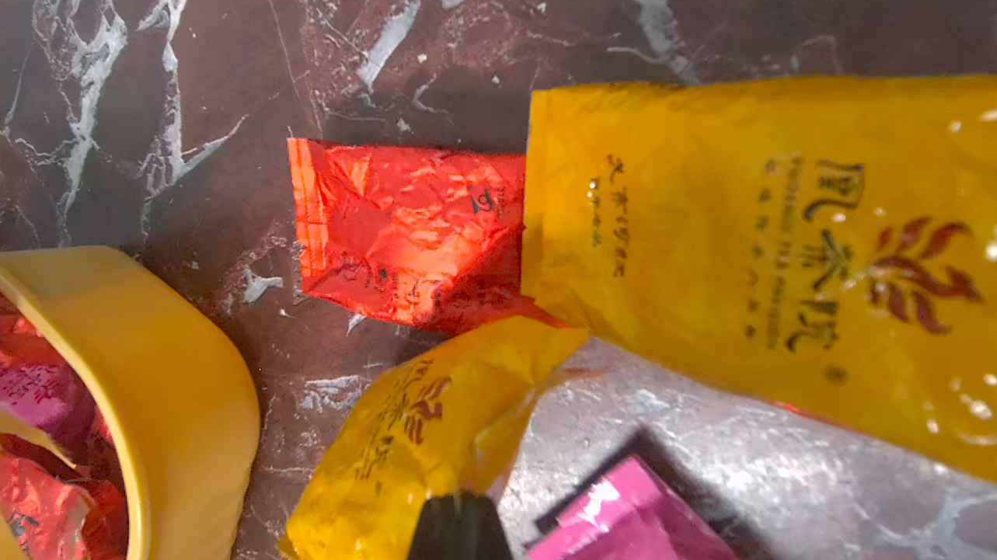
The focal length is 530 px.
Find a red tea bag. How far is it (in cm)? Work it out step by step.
Position in the image: (406, 233)
Endpoints: (411, 327), (424, 148)
Apparent size = √((424 - 411)² + (327 - 148)²) = 179 px
Actual size ≈ 5.3 cm
Depth = focal length × actual size / apparent size = 530 × 5.3 / 179 = 15.7 cm
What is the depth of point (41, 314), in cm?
18.6
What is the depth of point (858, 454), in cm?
13.2
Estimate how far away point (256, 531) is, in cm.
24.8
